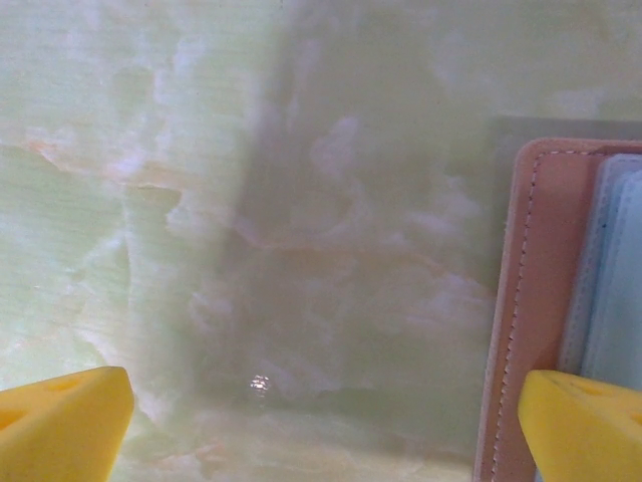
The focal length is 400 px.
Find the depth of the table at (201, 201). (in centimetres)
10.1
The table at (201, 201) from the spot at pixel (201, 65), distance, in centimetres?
3.4
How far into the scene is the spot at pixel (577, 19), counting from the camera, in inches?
3.4
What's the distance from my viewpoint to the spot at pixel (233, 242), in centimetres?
10.1
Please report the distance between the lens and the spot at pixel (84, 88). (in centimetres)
10.1
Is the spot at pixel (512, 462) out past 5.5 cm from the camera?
Yes
